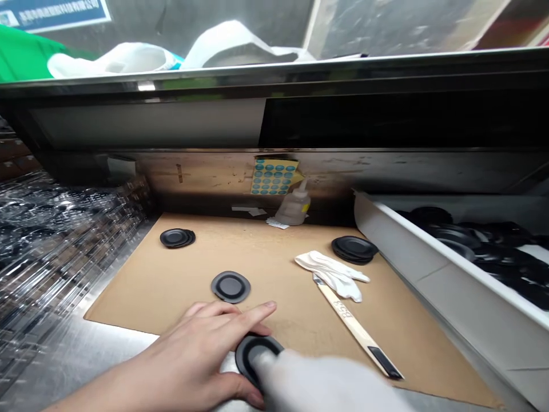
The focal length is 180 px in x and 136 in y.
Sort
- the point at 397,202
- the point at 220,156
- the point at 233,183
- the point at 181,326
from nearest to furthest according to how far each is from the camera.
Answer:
the point at 181,326
the point at 220,156
the point at 233,183
the point at 397,202

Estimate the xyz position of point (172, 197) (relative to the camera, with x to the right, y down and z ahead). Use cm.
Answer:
(-28.9, -3.3, 47.2)

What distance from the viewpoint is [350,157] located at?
0.464m

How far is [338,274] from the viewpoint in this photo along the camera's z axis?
0.367 m

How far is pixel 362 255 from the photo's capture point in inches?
16.65

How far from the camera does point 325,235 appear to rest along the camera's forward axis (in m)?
0.492

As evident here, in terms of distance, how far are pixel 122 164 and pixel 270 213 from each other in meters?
0.424

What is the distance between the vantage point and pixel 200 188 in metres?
0.465

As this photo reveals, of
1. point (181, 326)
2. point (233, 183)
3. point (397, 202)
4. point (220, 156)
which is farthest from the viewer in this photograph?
point (397, 202)

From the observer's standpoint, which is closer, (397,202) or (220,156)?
(220,156)

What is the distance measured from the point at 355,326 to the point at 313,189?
0.347 metres

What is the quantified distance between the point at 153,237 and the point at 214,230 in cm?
14.8

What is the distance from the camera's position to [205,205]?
51.3 centimetres

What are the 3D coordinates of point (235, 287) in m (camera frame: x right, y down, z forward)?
(-0.063, 0.181, 0.304)

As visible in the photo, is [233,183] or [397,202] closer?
[233,183]

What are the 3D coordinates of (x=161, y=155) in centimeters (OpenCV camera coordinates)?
(-25.7, -16.1, 36.8)

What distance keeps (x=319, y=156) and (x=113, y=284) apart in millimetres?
529

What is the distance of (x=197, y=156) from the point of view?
1.274 feet

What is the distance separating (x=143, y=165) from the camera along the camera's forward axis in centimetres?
37.3

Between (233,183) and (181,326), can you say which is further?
(233,183)

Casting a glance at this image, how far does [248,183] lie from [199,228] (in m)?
0.195

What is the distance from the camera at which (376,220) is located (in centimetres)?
46.6

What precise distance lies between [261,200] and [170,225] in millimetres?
265
